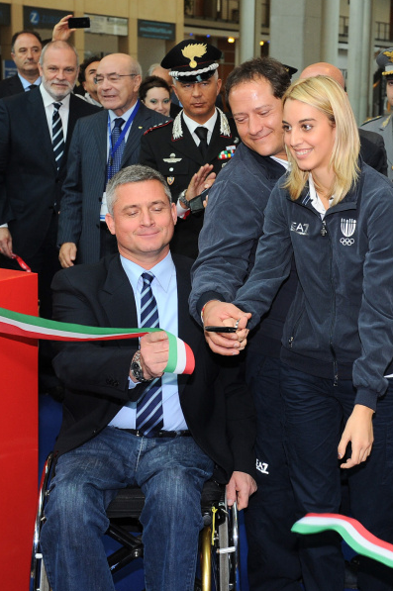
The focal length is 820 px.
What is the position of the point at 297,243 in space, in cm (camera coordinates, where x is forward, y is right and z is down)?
(216, 27, -14)

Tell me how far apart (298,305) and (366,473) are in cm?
50

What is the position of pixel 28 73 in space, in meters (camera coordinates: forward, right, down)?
(5.21, -1.06, -1.40)

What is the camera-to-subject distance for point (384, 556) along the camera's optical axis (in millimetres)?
1677

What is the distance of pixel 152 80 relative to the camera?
6142mm

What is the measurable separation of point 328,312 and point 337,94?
55 centimetres

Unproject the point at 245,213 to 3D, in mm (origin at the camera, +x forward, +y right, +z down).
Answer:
(2400, 144, -240)

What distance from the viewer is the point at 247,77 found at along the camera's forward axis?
250 cm

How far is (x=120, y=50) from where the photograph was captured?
17.2 metres

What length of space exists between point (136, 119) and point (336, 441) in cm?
238

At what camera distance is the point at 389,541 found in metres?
2.32

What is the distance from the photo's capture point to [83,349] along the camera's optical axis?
93.7 inches

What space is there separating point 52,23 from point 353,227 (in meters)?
15.3

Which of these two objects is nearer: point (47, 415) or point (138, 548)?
point (138, 548)

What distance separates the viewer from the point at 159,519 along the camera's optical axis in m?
2.15

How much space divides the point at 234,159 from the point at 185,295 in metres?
0.44

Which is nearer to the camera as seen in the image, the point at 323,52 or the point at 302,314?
the point at 302,314

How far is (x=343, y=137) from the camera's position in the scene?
6.75ft

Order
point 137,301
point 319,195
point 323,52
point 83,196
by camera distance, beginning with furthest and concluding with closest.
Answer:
1. point 323,52
2. point 83,196
3. point 137,301
4. point 319,195

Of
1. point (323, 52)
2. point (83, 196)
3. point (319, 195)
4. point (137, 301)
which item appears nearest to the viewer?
point (319, 195)

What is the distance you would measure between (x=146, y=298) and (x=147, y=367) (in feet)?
1.13

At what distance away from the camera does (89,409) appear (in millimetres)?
2423
